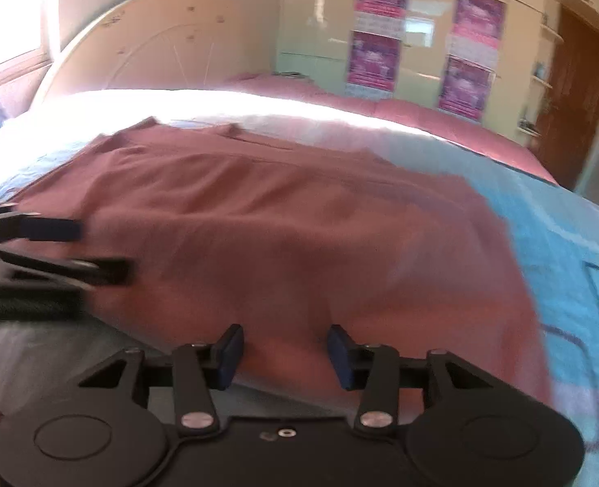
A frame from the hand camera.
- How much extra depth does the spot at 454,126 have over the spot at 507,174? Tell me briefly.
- 1.014 meters.
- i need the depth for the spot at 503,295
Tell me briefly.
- 0.180 meters.
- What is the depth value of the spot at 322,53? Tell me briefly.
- It's 2.114 meters away.
